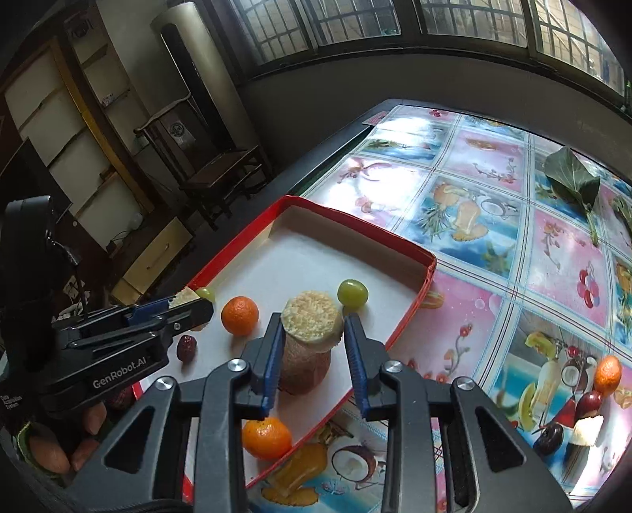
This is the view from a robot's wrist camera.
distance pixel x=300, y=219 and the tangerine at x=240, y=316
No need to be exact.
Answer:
~14cm
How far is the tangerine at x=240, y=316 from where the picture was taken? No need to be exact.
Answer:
~20cm
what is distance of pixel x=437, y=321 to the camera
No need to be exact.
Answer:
~18cm
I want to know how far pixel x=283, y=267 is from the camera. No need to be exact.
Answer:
~26cm
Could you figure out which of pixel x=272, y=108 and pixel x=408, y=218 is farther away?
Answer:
pixel x=272, y=108
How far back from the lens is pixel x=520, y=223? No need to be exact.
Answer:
~20cm
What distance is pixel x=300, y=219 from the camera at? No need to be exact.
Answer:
~29cm
